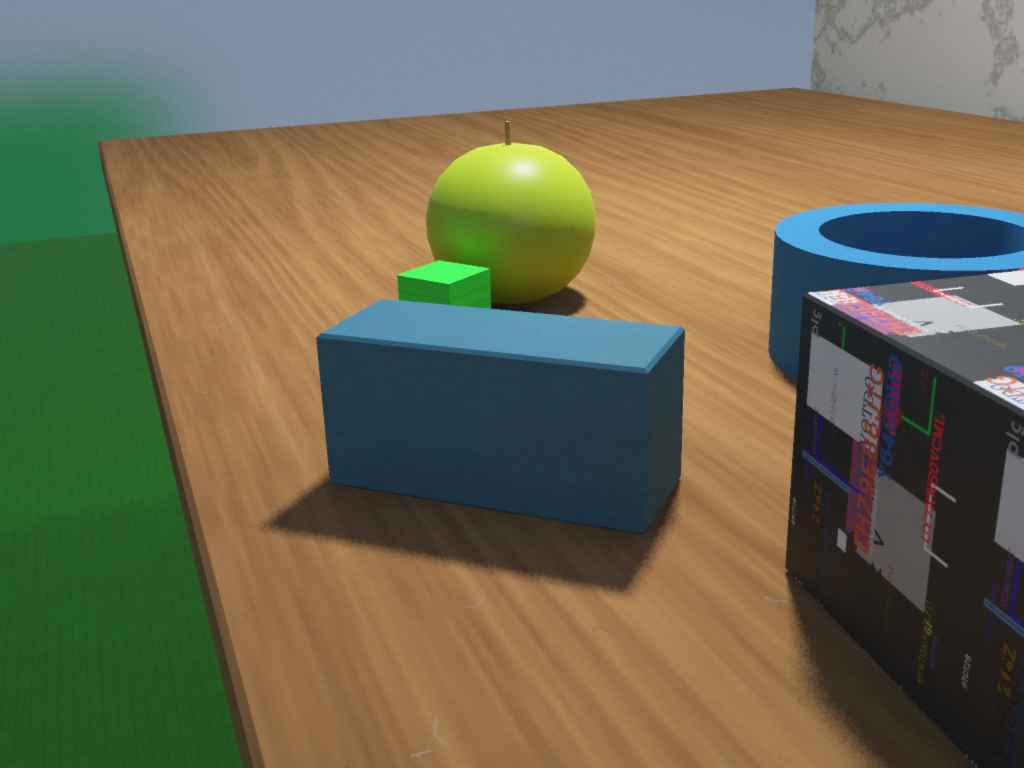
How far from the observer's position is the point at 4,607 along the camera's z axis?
180.7cm

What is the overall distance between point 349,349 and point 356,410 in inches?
0.73

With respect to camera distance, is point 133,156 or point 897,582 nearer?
point 897,582

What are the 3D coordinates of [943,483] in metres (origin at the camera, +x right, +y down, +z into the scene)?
(0.081, 0.019, 0.211)

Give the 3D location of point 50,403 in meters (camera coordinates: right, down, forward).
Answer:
(-1.097, 0.046, 2.663)

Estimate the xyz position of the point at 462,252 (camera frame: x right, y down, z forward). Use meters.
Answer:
(-0.021, -0.056, 0.477)

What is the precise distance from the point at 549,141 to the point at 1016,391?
799 mm

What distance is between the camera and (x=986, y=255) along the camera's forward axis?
0.435 metres

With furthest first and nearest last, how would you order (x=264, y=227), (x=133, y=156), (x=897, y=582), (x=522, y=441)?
(x=133, y=156), (x=264, y=227), (x=522, y=441), (x=897, y=582)

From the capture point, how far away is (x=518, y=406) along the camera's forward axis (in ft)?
0.990

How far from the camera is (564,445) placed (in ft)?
0.986

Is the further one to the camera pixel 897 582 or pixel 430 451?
pixel 430 451

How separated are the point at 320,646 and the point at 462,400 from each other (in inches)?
3.21

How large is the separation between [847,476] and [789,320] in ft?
0.556

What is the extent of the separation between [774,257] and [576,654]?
0.219 metres

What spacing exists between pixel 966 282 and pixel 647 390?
0.261 ft

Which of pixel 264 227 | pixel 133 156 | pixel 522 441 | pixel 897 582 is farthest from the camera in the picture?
pixel 133 156

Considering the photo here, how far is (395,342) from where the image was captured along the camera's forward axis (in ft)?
1.020

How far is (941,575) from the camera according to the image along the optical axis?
0.707 feet

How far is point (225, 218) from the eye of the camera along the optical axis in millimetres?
703

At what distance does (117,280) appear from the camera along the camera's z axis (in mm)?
3715

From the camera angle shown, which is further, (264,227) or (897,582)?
(264,227)

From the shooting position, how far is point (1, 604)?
1.815 m
